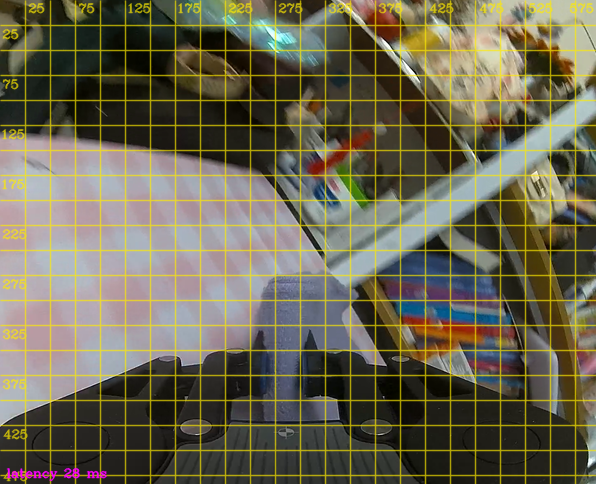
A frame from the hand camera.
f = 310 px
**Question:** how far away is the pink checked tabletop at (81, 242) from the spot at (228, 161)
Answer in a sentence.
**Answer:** That's roughly 26.0 centimetres.

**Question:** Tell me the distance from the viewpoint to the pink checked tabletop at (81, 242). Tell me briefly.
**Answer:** Around 12.7 centimetres.

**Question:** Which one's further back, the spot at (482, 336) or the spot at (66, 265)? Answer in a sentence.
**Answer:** That would be the spot at (482, 336).

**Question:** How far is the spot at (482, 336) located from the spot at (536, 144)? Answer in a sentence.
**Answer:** The distance is about 35.9 centimetres.

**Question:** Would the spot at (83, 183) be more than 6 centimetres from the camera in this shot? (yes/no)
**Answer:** Yes

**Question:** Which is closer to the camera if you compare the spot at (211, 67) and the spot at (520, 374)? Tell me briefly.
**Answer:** The spot at (211, 67), I think.

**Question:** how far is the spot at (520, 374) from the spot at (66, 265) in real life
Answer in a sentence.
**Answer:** I'd say 71.6 centimetres.

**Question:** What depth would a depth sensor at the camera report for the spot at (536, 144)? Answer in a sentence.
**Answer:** I'd say 35.1 centimetres.

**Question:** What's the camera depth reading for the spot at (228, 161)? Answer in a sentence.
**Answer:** I'd say 36.6 centimetres.

